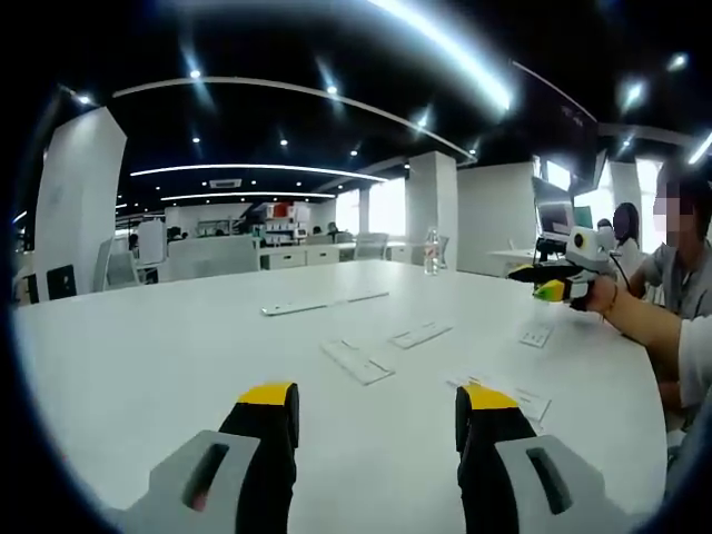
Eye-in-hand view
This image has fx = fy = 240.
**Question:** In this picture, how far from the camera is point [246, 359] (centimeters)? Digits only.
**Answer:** 24.8

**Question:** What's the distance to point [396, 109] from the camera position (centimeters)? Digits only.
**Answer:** 280.5

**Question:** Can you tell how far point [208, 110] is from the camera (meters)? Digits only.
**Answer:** 2.099

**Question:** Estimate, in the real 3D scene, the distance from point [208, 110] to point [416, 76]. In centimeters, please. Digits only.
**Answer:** 286.5

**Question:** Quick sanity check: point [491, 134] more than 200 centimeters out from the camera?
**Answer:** Yes

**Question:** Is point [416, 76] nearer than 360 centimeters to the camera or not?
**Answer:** Yes

